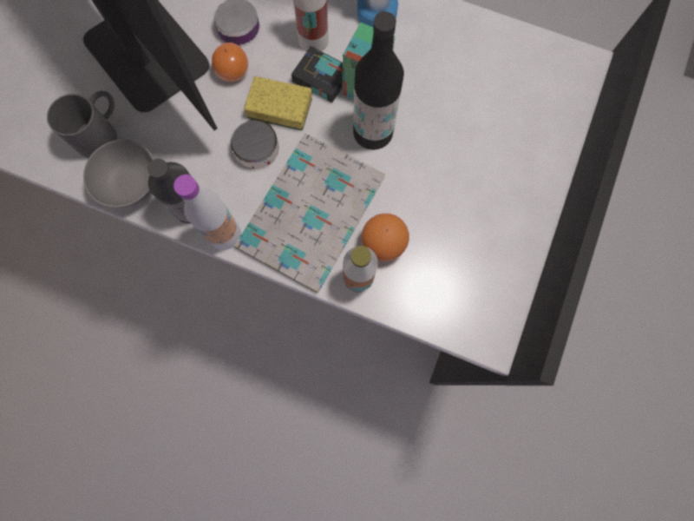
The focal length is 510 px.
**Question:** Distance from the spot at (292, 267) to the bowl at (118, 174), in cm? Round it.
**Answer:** 37

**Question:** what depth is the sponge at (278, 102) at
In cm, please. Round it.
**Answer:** 94

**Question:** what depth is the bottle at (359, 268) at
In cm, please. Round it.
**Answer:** 76

